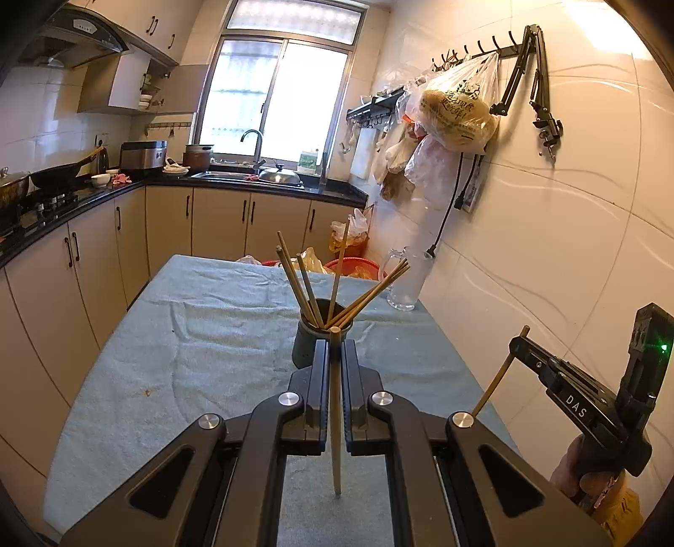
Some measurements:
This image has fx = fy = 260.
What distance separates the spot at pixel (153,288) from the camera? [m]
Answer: 0.48m
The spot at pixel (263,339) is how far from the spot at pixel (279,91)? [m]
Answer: 2.07m
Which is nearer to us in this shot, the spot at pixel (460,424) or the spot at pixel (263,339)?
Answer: the spot at pixel (460,424)
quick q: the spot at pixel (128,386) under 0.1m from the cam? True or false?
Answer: false
